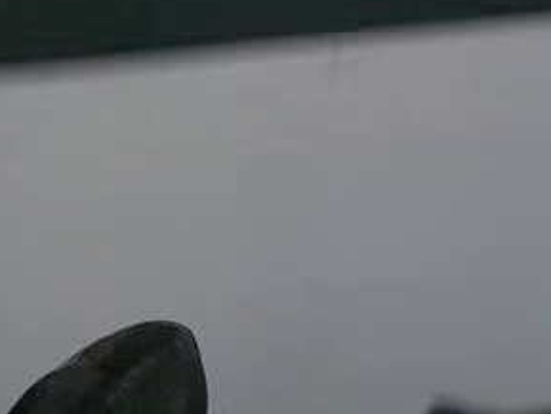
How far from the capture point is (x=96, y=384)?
0.078 metres

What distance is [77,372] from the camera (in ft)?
0.263

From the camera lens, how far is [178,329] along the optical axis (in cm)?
9.9

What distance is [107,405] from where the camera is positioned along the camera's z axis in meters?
0.075

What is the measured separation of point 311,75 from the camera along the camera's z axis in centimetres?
66.0

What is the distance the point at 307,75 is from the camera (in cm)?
66.0
